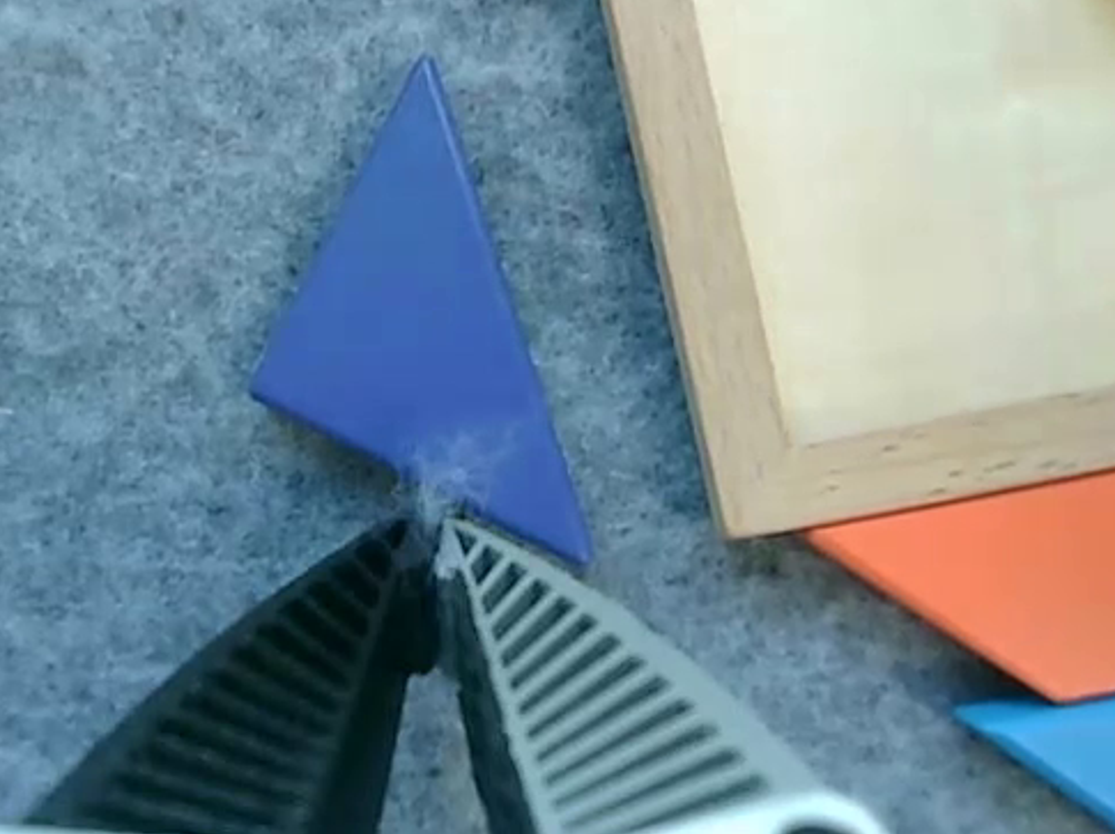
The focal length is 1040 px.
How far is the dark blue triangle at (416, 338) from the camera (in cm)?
12.4
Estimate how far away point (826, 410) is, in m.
0.120
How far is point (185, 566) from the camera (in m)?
0.130
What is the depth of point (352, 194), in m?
0.124
